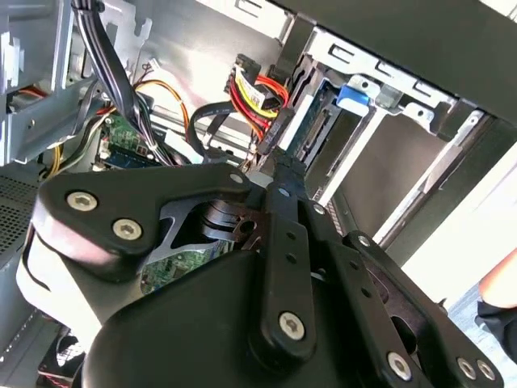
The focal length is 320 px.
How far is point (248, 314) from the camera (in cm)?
6.9
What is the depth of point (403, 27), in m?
0.137
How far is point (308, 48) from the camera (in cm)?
14.7
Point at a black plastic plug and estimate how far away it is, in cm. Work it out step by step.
Location: (272, 136)
Edges: (260, 155), (289, 107)
Size in the image = sqrt((289 - 260)^2 + (155 - 107)^2) = 56 px
True size ≈ 2.6 cm
Distance = focal length * true size / size in the image = 320 * 2.6 / 56 = 14.9 cm
